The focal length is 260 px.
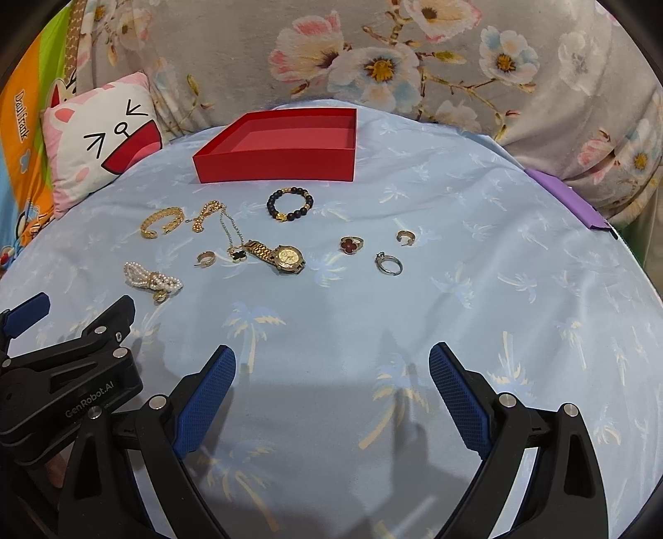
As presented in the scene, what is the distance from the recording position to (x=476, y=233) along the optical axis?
254 millimetres

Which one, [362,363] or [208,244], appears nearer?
[362,363]

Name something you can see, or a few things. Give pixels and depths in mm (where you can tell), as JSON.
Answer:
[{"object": "small gold hoop earring", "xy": [205, 257]}, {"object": "gold watch", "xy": [281, 256], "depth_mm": 200}, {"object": "silver ring", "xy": [388, 264]}, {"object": "red clover", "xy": [351, 245], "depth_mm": 227}]

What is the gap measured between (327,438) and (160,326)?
14.2cm

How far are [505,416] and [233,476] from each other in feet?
0.413

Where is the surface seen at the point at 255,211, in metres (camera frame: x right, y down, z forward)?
(-0.087, -0.075, 0.274)

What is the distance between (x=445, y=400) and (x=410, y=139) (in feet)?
1.628

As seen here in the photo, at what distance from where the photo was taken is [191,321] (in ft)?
0.541

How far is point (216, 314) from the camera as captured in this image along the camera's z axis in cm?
17.1

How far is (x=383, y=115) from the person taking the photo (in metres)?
0.491

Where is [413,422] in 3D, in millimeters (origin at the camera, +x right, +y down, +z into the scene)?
(44, 79, 121)

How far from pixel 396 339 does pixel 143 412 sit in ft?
0.474

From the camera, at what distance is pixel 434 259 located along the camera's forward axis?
0.718 ft

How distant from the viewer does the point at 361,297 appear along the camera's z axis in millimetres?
186

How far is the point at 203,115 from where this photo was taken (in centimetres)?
53.5

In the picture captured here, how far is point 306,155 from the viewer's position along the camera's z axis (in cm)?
31.0

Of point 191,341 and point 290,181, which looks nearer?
point 191,341

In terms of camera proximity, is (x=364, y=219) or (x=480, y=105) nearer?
(x=364, y=219)
